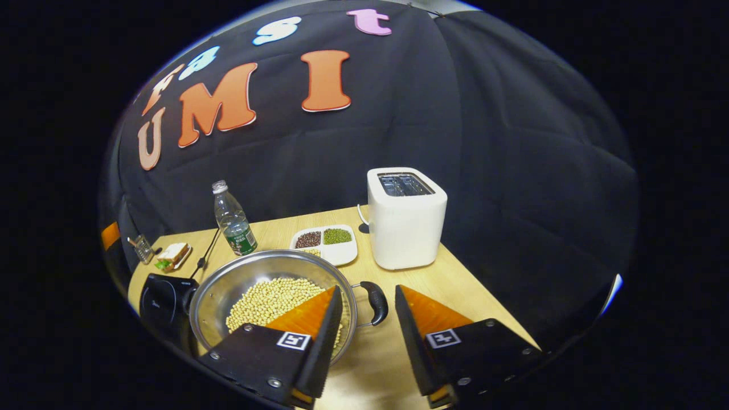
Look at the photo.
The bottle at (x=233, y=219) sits 274 mm from the camera.
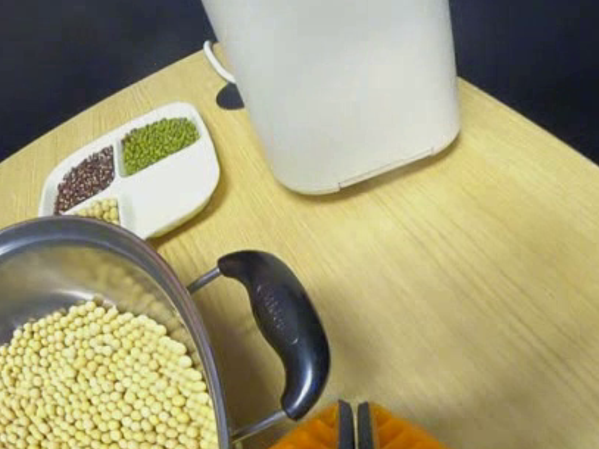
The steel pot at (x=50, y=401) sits 216 mm from the camera.
